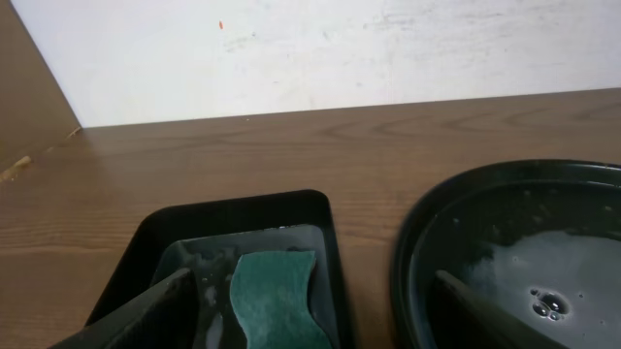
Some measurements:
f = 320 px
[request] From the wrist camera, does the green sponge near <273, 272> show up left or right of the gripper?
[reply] Left
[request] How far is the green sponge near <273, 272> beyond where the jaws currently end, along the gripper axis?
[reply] 12.2 cm
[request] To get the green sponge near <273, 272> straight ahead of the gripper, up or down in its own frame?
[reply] Down
